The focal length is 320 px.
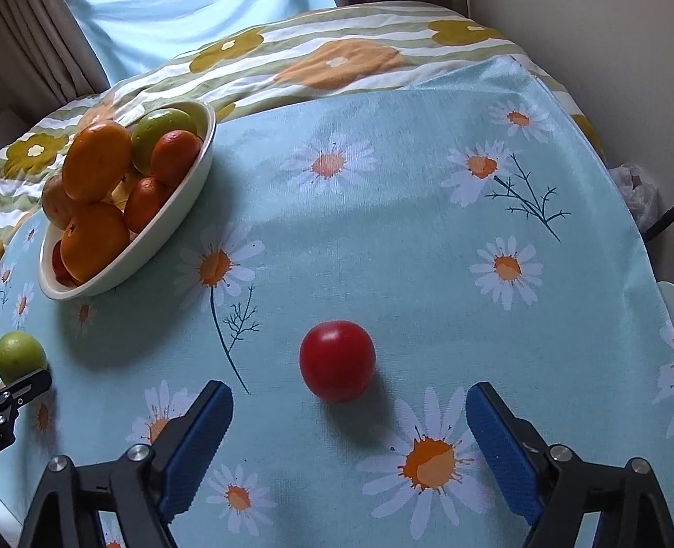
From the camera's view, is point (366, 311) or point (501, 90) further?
point (501, 90)

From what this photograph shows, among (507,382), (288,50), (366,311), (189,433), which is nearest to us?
(189,433)

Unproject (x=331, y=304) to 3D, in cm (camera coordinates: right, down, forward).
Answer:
(-0.3, 1.5, 15.5)

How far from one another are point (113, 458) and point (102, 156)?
0.613 feet

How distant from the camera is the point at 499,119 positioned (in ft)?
0.653

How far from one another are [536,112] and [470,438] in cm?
24.2

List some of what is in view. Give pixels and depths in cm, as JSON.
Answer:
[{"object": "bowl", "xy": [190, 189], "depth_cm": 18.0}, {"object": "striped flowered cloth", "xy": [326, 59], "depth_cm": 62.5}, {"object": "red tomato", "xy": [337, 360], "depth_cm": 11.6}, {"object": "light blue daisy cloth", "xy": [450, 205], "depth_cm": 16.9}]

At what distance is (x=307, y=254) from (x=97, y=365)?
165 millimetres

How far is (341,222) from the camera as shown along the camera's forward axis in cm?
17.7

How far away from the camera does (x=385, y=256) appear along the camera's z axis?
16.1cm

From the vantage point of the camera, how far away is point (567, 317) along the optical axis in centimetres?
12.7

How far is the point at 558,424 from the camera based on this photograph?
0.105 m

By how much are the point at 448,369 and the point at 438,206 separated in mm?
90

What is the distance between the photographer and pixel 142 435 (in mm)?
139

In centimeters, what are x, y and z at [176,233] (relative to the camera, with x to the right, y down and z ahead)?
(-11.1, -3.0, 20.1)

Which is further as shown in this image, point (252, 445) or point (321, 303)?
point (321, 303)

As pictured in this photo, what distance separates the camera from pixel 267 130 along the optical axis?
235mm

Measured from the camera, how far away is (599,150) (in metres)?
0.368
